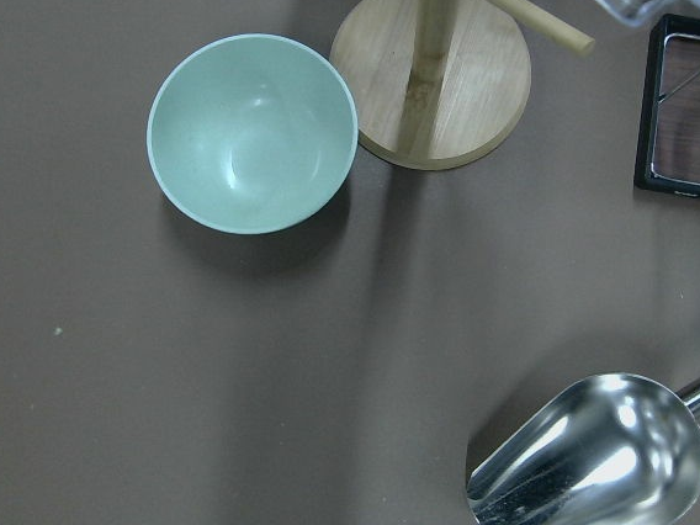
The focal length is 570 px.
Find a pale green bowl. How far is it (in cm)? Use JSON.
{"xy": [253, 117], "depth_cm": 41.1}
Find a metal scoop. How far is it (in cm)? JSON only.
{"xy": [613, 454], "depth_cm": 36.5}
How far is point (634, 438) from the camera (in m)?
0.363
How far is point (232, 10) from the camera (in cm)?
44.1
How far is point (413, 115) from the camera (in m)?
0.414
